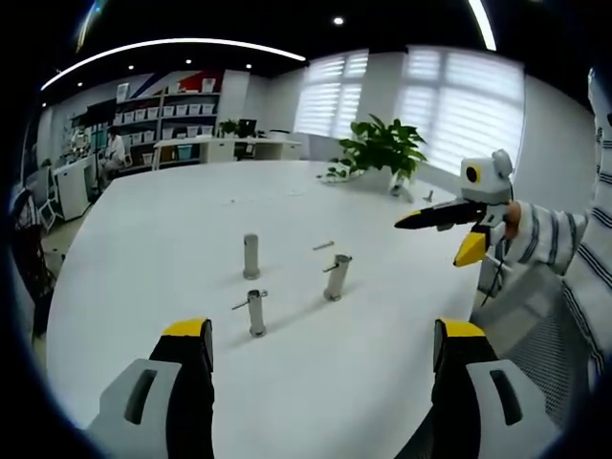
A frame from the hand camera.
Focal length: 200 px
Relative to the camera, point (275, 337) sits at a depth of 20cm.
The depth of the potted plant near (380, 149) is 81cm.
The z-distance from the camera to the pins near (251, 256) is 26cm.
